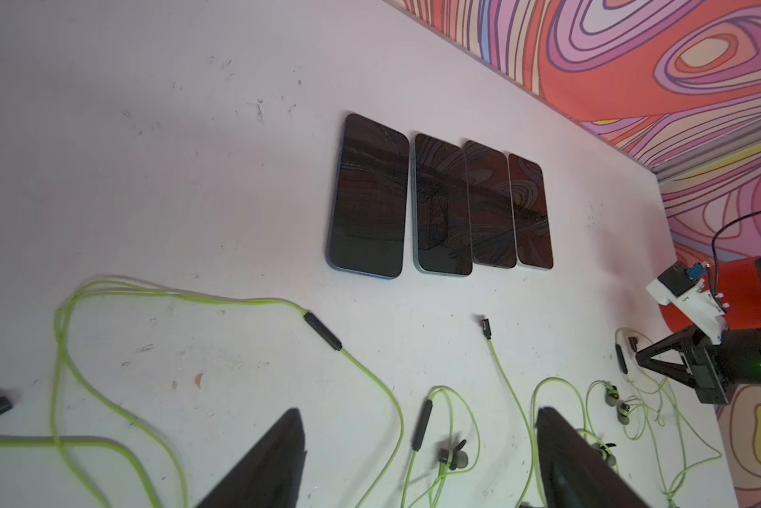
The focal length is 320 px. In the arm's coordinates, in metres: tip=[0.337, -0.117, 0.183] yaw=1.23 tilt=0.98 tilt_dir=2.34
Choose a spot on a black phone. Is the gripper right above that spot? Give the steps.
Black phone: pixel (485, 161)
Going straight down, the gripper lands at: (288, 399)
Gap right in the image ≈ 0.202 m
Gap up in the image ≈ 0.253 m
Image right, in the arm's axes = (cos(yaw), sin(yaw)) = (cos(1.23), sin(1.23)) = (0.334, 0.942)
Image up, in the arm's axes = (-sin(yaw), cos(yaw)) = (-0.942, 0.334)
Move = gap right × image right + gap up × image up = 0.202 × (0.334, 0.942) + 0.253 × (-0.942, 0.334) = (-0.171, 0.275) m
New position = tip + move = (0.337, -0.117) + (-0.171, 0.275) = (0.166, 0.158) m
Distance to move = √((-0.171)² + 0.275²) = 0.324 m
Lined up (within 0.02 m)? 0.324 ≥ 0.02, so no
